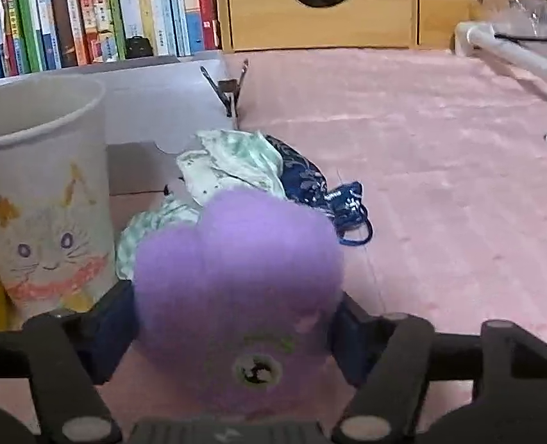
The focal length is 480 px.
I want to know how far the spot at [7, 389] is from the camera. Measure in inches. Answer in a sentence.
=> Looking through the camera, the spot at [7, 389] is about 5.6 in away.
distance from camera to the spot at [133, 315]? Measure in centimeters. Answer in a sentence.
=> The camera sees the spot at [133, 315] at a depth of 12.1 cm.
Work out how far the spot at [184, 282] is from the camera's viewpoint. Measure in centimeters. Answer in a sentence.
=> The range from the camera to the spot at [184, 282] is 11.9 cm.
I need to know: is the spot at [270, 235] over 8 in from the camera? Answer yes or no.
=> no
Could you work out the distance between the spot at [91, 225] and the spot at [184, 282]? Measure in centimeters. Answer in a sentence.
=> Going straight from the spot at [91, 225] to the spot at [184, 282] covers 7.7 cm.
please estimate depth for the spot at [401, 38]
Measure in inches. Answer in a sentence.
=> The spot at [401, 38] is at a depth of 22.5 in.
